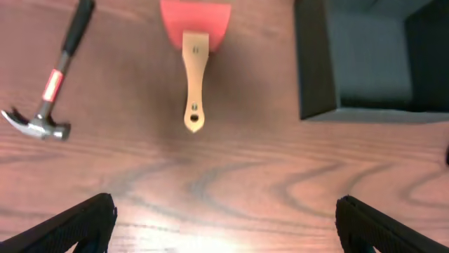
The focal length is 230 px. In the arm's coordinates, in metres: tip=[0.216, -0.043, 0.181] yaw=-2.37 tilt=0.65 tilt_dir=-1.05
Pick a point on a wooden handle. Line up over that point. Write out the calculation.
Wooden handle: at (194, 63)
Spot straight below the gripper: (195, 180)
Offset right in the image ≈ -0.007 m
Offset up in the image ≈ 0.145 m
Image right, in the arm's axes = (cos(yaw), sin(yaw)) = (cos(-2.37), sin(-2.37)) = (-0.717, -0.697)
Image up, in the arm's axes = (-sin(yaw), cos(yaw)) = (0.697, -0.717)
Move = offset right · image right + offset up · image up = -0.007 · (-0.717, -0.697) + 0.145 · (0.697, -0.717) = (0.106, -0.099) m
Goal = tip + move = (0.216, -0.043) + (0.106, -0.099) = (0.322, -0.142) m
Distance to move = √(0.106² + (-0.099)²) = 0.145 m
Lined up before the move (within 0.02 m)? 0.145 ≥ 0.02, so no
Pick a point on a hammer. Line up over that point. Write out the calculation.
Hammer: at (53, 84)
Spot straight below the gripper: (195, 180)
Offset right in the image ≈ -0.168 m
Offset up in the image ≈ 0.108 m
Image right, in the arm's axes = (cos(yaw), sin(yaw)) = (cos(-2.37), sin(-2.37)) = (-0.717, -0.697)
Image up, in the arm's axes = (-sin(yaw), cos(yaw)) = (0.697, -0.717)
Move = offset right · image right + offset up · image up = -0.168 · (-0.717, -0.697) + 0.108 · (0.697, -0.717) = (0.196, 0.040) m
Goal = tip + move = (0.216, -0.043) + (0.196, 0.040) = (0.412, -0.003) m
Distance to move = √(0.196² + 0.040²) = 0.200 m
Lined up before the move (within 0.02 m)? 0.200 ≥ 0.02, so no
